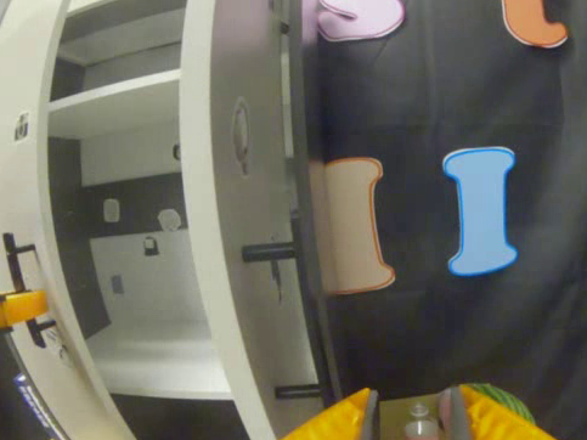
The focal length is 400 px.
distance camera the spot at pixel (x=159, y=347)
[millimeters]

644 mm.

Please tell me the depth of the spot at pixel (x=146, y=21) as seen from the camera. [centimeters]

53.9 cm.

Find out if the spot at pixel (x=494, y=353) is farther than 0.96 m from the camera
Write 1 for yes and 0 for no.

0

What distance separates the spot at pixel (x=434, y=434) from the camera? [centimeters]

54.8 cm.

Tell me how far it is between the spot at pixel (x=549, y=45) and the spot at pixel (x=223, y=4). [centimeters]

67.5 cm.

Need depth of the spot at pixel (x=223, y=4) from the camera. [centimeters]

16.6 cm.

